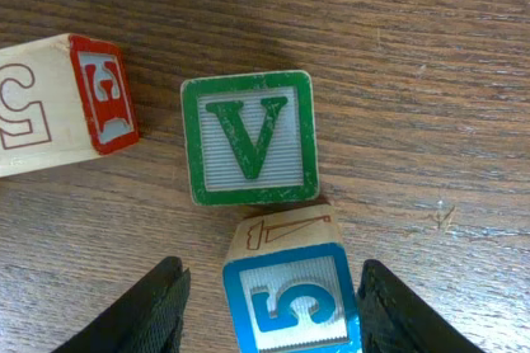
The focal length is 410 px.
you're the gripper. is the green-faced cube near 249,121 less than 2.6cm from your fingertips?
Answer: No.
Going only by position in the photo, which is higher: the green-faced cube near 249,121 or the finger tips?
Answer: The green-faced cube near 249,121.
